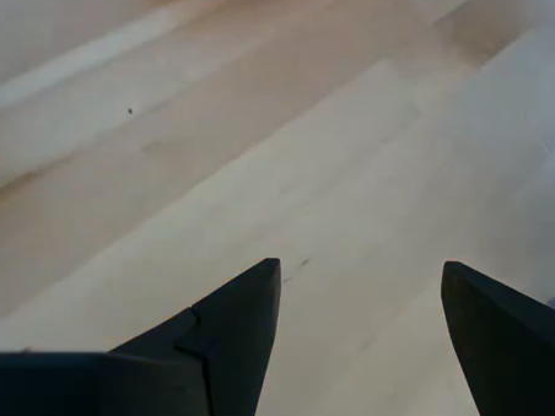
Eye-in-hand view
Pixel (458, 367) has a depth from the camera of 256 millimetres.
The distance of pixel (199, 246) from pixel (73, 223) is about 63 millimetres.
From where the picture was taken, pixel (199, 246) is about 225 millimetres away.
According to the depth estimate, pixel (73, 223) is 211 millimetres from the camera.
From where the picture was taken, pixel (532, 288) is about 278 millimetres away.
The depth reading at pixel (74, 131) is 216 millimetres.
